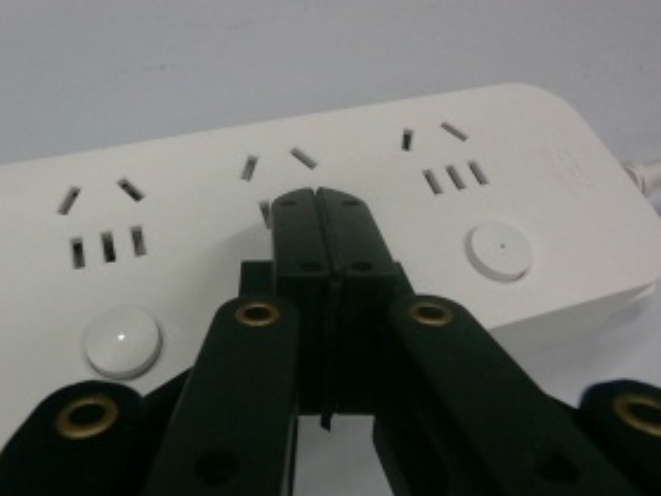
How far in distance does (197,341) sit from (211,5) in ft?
0.51

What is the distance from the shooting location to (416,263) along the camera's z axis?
11.7 cm

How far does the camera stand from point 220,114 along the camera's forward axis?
6.80 inches

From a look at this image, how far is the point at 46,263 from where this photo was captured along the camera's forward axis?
4.02 inches

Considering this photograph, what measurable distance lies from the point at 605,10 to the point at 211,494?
26.2cm

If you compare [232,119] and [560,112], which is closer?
[560,112]

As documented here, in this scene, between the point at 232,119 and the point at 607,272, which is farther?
the point at 232,119

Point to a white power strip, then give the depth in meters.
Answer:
(166,270), 0.106 meters

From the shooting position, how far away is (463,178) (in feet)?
0.43

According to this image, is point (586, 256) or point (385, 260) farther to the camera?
point (586, 256)

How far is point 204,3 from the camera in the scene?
20.3cm

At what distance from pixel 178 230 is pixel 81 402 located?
57 mm

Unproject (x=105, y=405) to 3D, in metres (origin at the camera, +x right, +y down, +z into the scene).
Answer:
(-0.028, 0.019, 0.060)

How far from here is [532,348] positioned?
5.52 inches

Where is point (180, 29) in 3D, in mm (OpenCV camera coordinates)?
(-58, -84, 193)

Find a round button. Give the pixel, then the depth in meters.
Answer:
[123,341], 0.095 meters

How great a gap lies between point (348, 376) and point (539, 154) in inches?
3.47

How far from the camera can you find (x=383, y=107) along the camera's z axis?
14.1 cm

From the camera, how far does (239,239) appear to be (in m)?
0.11
